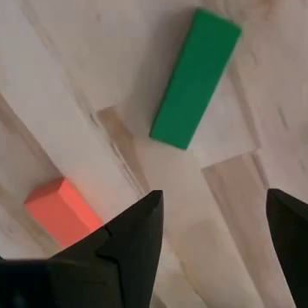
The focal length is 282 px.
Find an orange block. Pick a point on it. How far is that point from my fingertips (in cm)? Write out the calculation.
Where the fingertips would meet: pixel (219, 200), depth ≈ 10.9 cm
Orange block: pixel (62, 209), depth ≈ 19.2 cm
Ahead = object depth − fingertip depth = 19.2 − 10.9 = 8.3 cm
Right of the fingertips ≈ -9.9 cm
Down from the fingertips ≈ 2.1 cm
Total distance = √(ahead² + right² + down²) = √(8.3² + (-9.9)² + 2.1²) = 13.1 cm
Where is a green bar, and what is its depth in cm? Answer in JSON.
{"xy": [195, 79], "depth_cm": 15.3}
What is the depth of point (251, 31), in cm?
15.2
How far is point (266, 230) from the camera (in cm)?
23.5
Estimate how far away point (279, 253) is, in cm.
9.3
